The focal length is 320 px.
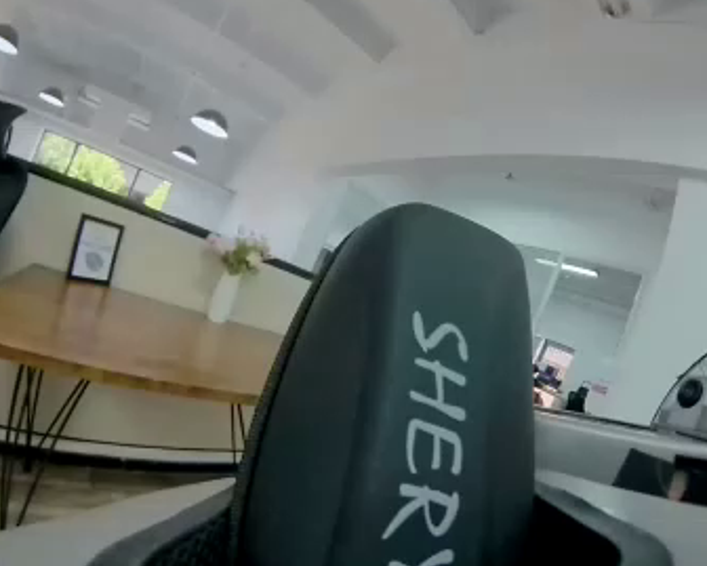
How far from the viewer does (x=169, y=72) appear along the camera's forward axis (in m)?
4.222

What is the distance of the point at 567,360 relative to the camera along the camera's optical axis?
352.5cm

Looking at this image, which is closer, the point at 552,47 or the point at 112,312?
the point at 112,312

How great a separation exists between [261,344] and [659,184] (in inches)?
79.83

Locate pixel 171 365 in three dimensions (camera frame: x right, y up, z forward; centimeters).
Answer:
(-39.2, -16.7, 62.2)

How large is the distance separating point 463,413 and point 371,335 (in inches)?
1.23

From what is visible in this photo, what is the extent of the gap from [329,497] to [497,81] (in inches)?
106.65

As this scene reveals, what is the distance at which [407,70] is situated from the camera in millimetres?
2956

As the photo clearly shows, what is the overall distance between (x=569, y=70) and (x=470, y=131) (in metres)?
0.781

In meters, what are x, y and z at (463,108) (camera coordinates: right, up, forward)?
(0.806, 1.341, 2.195)

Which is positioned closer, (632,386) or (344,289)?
(344,289)

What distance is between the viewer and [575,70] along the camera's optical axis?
1.566m

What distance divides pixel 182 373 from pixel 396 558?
2.215ft

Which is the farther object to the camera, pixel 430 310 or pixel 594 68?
pixel 594 68

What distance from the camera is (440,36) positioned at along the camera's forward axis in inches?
107.05

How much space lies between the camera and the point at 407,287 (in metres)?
0.085

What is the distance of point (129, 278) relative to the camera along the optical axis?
0.976 metres

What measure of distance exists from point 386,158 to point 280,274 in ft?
6.153

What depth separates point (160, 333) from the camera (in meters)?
0.766

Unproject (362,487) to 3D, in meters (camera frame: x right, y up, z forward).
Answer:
(0.001, -0.045, 0.062)

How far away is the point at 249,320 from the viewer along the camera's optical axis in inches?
48.81

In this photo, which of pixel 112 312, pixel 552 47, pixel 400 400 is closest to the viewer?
pixel 400 400

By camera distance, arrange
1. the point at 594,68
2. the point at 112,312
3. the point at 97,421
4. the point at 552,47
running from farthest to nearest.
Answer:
the point at 552,47 > the point at 594,68 > the point at 97,421 > the point at 112,312
